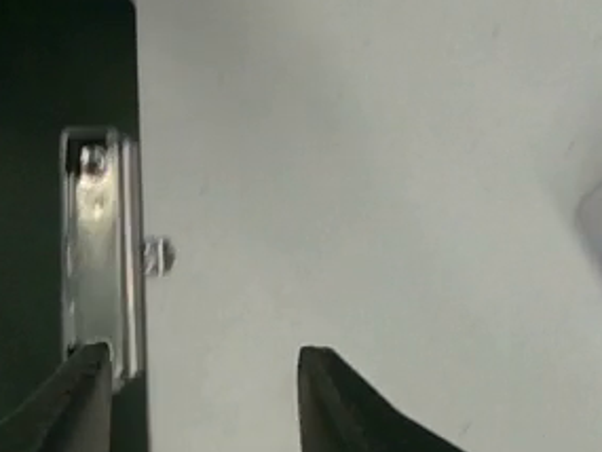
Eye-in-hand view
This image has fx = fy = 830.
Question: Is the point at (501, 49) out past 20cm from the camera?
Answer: Yes

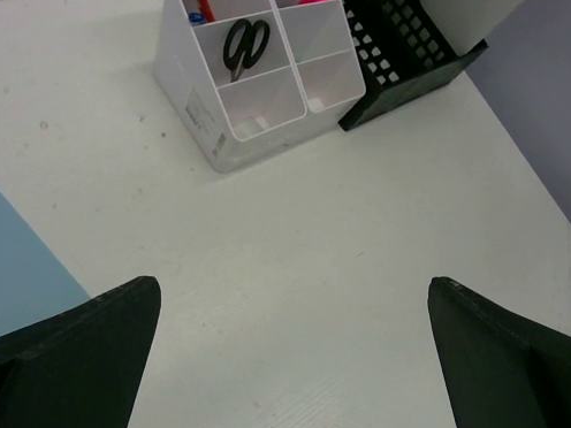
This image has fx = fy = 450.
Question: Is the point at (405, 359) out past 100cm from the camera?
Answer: No

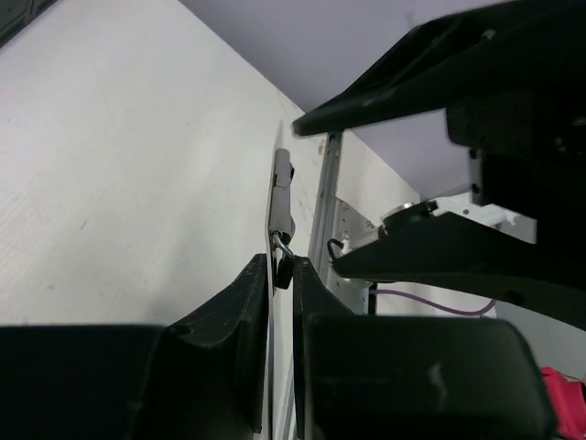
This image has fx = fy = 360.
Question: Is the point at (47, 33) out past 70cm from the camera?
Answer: No

